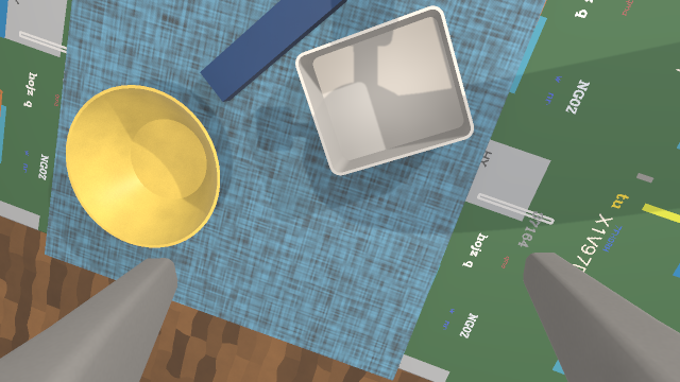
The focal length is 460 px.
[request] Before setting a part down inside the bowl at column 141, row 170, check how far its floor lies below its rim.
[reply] 3.9 cm
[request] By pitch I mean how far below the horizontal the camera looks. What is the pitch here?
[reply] 72°
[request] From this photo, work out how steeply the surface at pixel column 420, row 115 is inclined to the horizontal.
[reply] 0°
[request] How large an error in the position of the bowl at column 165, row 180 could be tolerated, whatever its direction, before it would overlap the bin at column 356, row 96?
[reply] 7.6 cm
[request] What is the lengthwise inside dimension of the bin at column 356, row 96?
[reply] 9.3 cm
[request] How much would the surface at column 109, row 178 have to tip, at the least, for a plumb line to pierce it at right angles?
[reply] 54°
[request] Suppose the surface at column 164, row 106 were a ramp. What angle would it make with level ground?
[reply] 55°
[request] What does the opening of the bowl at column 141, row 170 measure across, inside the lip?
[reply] 11.8 cm
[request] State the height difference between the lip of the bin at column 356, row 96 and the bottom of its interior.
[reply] 4.4 cm
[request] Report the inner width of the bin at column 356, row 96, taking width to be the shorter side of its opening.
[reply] 8.0 cm
